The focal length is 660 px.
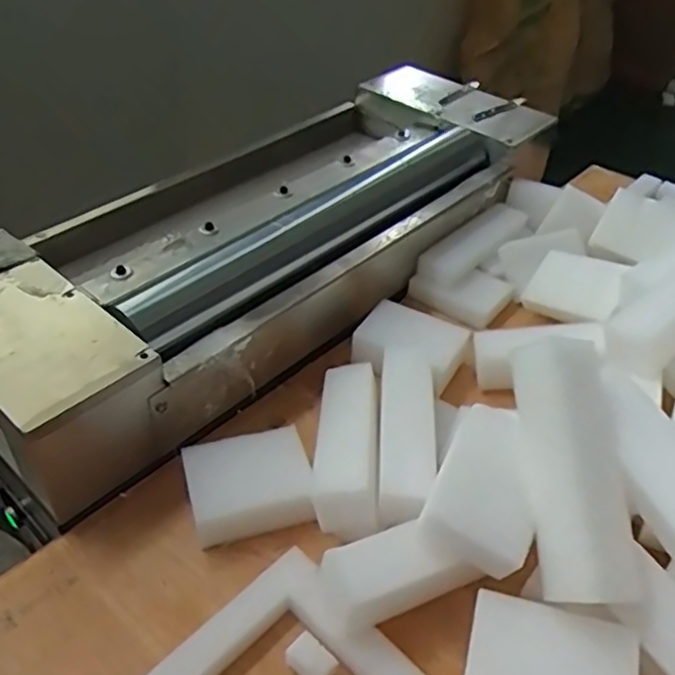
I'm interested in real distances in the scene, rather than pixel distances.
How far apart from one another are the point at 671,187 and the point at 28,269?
944mm

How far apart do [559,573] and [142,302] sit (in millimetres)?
443

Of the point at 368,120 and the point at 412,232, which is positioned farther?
the point at 368,120

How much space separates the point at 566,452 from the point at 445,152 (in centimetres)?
55.4

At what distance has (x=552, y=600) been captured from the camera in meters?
0.486

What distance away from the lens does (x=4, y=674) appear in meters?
0.494

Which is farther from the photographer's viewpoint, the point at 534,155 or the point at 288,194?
the point at 534,155

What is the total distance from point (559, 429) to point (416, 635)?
0.668ft

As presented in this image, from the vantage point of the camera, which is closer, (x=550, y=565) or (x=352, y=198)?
(x=550, y=565)

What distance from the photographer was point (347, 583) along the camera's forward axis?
1.659 ft

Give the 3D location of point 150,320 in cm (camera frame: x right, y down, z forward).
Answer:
(-18.7, -1.7, 64.4)

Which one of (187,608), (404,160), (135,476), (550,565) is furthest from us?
(404,160)

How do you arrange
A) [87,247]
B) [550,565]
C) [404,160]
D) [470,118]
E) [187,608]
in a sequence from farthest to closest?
[470,118] → [404,160] → [87,247] → [187,608] → [550,565]

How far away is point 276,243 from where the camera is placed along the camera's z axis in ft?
2.455

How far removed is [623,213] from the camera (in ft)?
2.873

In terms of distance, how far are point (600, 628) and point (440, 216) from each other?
541 millimetres

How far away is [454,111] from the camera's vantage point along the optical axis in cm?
101.8

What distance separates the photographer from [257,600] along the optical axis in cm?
52.7

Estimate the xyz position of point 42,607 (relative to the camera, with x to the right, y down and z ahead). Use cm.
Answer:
(-24.6, 22.6, 53.3)

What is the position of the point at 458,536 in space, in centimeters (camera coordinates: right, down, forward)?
(9.6, 15.9, 53.0)

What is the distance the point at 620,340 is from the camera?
679mm

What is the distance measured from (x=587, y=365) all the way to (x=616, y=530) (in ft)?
0.407

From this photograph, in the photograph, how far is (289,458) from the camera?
0.609 meters
